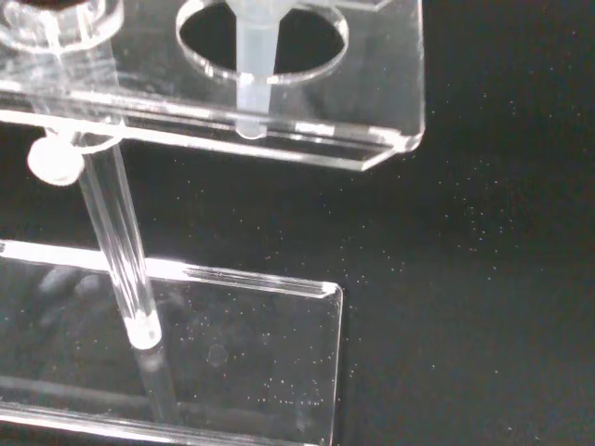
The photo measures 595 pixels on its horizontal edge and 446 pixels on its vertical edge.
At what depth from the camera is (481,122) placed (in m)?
0.435

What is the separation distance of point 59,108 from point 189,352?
0.183 metres

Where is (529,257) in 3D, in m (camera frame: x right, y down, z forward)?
(0.141, 0.021, 0.352)

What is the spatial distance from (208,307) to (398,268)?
0.372ft

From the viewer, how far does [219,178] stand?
372 mm

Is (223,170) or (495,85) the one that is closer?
(223,170)

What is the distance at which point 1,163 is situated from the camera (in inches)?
14.23

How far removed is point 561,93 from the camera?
47.0 centimetres

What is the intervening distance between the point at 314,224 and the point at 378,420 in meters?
0.125

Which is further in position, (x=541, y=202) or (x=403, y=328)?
(x=541, y=202)

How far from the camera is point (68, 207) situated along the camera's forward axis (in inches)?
13.52

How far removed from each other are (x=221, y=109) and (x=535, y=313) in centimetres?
26.0

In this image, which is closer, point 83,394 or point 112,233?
point 112,233

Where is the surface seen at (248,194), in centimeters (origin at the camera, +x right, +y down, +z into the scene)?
(-3.3, -1.9, 36.5)

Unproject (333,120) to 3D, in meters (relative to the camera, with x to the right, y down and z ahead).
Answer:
(0.007, -0.023, 0.128)

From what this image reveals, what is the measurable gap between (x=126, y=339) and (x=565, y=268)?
25.9cm

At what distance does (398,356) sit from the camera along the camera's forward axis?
0.987 feet

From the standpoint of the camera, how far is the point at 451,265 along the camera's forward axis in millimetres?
343

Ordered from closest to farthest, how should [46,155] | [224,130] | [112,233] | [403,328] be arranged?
[224,130]
[46,155]
[112,233]
[403,328]

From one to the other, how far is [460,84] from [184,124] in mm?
382

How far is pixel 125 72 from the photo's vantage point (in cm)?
13.4

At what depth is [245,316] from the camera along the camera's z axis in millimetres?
304

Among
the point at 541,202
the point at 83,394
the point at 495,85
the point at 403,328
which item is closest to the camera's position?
the point at 83,394
